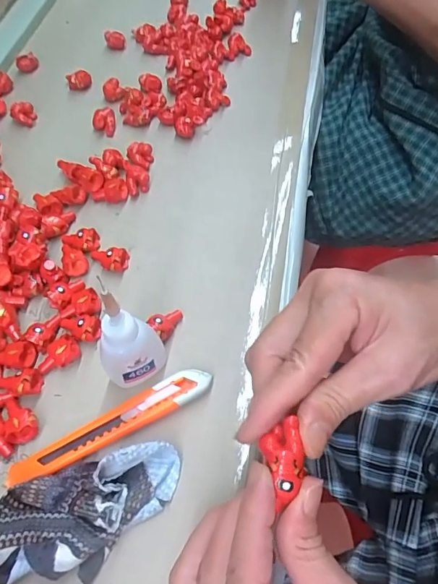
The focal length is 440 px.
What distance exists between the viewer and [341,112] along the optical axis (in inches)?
20.58

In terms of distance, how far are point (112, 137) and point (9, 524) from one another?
0.950 ft

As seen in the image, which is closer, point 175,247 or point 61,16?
point 175,247

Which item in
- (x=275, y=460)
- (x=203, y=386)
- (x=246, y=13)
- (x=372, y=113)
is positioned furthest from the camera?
(x=372, y=113)

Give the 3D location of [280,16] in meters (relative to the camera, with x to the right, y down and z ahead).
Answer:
(0.067, -0.304, 0.489)

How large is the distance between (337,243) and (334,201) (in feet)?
0.205

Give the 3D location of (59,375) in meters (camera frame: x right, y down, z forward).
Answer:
(-0.098, 0.051, 0.273)

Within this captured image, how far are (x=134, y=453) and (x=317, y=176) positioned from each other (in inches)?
16.38

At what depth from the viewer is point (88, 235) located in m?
0.309

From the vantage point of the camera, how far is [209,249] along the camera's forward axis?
0.315m

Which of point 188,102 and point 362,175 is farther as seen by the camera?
point 362,175

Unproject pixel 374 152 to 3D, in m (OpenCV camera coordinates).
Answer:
(0.180, -0.161, 0.513)

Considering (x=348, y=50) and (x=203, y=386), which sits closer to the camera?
(x=203, y=386)

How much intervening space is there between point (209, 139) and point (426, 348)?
0.254 m

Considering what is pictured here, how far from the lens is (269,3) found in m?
0.484

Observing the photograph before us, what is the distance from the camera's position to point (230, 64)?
1.374 feet

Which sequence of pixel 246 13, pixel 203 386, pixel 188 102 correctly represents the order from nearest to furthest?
pixel 203 386 < pixel 188 102 < pixel 246 13

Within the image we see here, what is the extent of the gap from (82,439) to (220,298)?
4.74 inches

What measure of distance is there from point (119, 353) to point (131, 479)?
0.068 meters

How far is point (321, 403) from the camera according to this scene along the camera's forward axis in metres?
0.193

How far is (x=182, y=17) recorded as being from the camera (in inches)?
17.58

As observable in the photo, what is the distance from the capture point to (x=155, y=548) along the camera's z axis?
22.5cm

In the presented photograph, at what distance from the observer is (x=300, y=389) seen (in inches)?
7.45
